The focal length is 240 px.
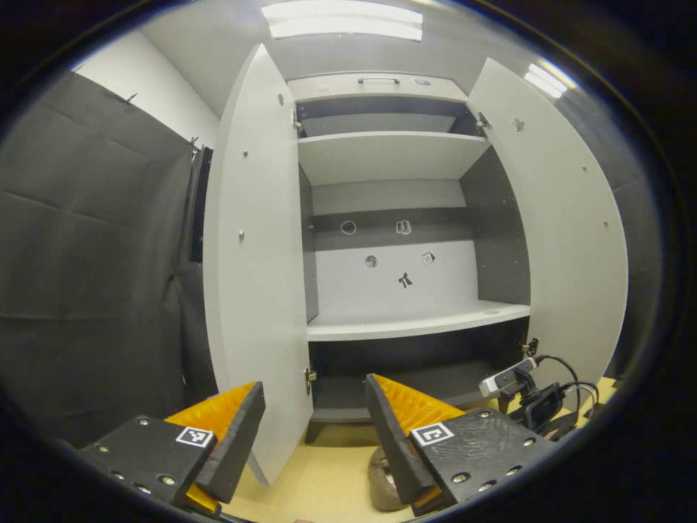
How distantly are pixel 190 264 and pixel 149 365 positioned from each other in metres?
0.564

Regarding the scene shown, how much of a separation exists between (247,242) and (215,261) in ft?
0.180

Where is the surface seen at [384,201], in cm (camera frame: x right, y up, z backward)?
(11.4, 20.5, -68.3)

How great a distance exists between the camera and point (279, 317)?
0.255m

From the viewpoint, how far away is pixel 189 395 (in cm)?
73.6

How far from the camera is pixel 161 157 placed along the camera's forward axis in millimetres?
787

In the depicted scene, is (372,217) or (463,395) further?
(372,217)

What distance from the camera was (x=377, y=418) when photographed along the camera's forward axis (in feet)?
0.341

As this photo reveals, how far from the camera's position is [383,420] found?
0.094 metres

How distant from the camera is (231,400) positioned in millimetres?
101

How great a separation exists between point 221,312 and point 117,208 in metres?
0.941

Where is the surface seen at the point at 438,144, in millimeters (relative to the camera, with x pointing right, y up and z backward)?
(238, 322, -476)

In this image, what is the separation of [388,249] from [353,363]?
0.378 m

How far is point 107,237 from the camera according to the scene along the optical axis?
1.643 feet

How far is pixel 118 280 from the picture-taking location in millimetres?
543

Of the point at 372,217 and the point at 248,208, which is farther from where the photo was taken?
the point at 372,217

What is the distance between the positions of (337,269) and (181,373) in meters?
0.914

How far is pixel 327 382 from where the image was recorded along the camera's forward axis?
1.645 feet

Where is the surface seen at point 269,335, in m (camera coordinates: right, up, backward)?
(-0.079, -0.088, -0.220)

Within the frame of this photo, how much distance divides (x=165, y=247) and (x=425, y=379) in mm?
1157

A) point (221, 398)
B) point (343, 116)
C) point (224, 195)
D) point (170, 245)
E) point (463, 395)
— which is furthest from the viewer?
point (170, 245)

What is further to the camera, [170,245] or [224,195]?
[170,245]

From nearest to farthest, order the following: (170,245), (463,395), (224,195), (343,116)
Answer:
(224,195) < (463,395) < (343,116) < (170,245)
